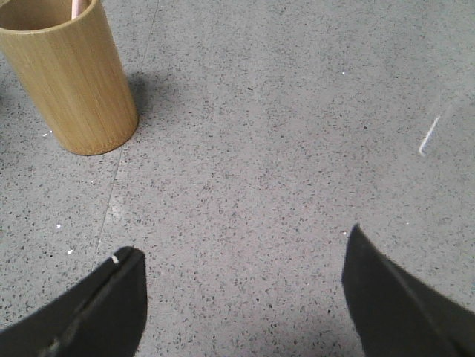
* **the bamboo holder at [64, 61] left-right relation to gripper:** left
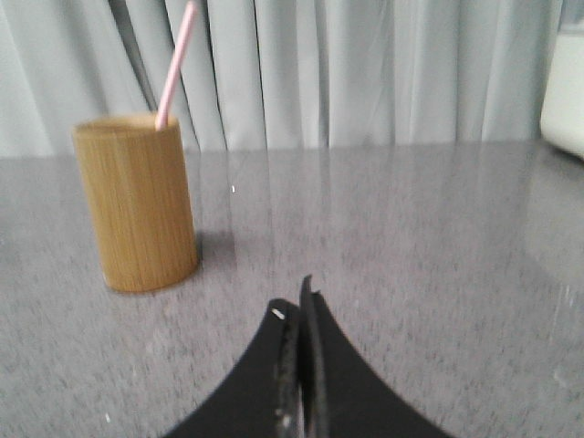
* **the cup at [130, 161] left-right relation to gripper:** left
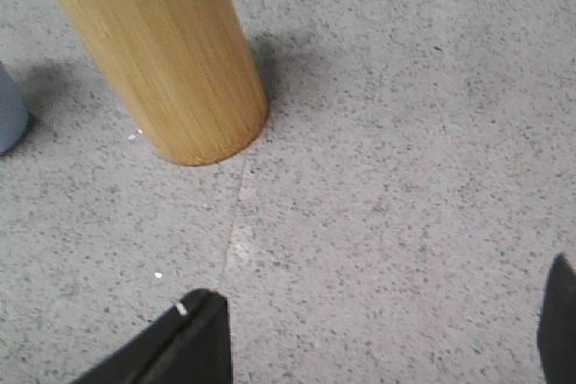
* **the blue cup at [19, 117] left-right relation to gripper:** left
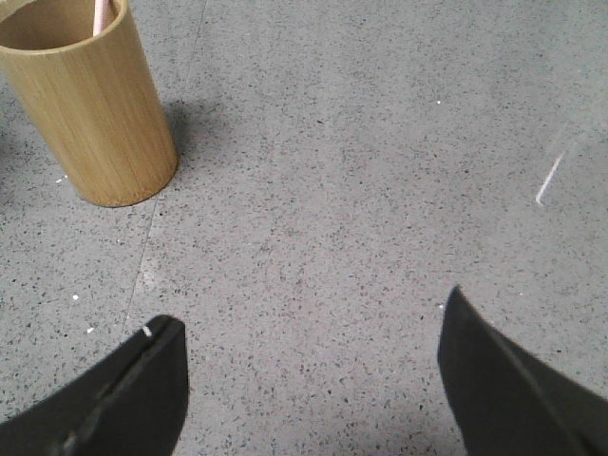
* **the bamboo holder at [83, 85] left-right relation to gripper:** left
